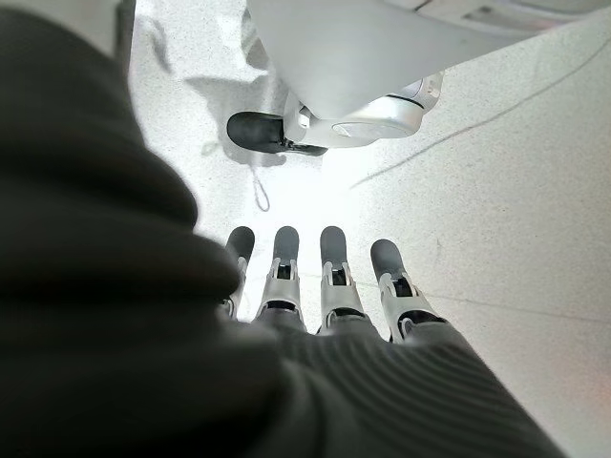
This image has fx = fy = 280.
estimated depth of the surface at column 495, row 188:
50.3 centimetres
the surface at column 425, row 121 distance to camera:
47.9 centimetres
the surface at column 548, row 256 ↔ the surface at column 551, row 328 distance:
15.0 centimetres
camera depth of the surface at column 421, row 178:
49.5 centimetres
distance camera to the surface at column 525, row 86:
47.9 centimetres
